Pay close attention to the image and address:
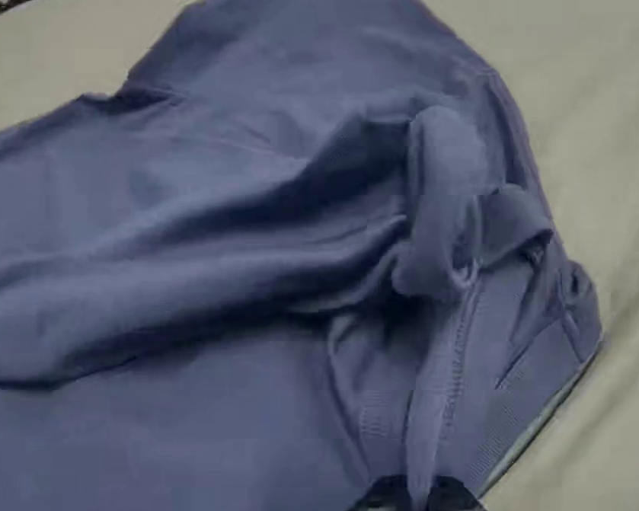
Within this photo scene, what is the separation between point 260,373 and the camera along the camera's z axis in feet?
0.612

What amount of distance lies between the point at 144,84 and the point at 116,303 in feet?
0.733

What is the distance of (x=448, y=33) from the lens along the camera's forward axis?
1.049 ft

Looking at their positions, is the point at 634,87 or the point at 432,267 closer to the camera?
the point at 432,267

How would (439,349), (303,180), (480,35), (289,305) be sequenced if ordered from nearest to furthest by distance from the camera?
(439,349) < (289,305) < (303,180) < (480,35)

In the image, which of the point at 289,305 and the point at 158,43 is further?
the point at 158,43

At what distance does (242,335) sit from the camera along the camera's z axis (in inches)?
7.81

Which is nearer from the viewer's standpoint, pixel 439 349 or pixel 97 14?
pixel 439 349

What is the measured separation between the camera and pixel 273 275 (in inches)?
7.66

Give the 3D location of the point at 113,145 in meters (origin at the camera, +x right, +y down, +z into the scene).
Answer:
(-0.165, -0.087, 0.318)

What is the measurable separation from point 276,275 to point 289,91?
0.169 m

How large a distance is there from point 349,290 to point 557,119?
0.450 feet

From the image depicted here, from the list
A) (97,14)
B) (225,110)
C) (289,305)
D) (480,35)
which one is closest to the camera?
(289,305)

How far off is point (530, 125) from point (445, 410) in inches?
5.69

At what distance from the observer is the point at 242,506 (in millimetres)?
158

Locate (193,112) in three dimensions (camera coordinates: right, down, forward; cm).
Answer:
(-9.9, -10.8, 31.7)

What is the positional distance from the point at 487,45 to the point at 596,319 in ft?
0.637

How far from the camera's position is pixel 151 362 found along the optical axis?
0.657ft

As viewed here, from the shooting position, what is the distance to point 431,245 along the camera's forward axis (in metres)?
0.182

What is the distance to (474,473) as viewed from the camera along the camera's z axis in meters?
0.145

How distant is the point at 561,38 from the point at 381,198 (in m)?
0.181

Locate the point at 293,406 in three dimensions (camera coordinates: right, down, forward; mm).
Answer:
(-12, 63, 175)

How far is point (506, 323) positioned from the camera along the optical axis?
0.171 m
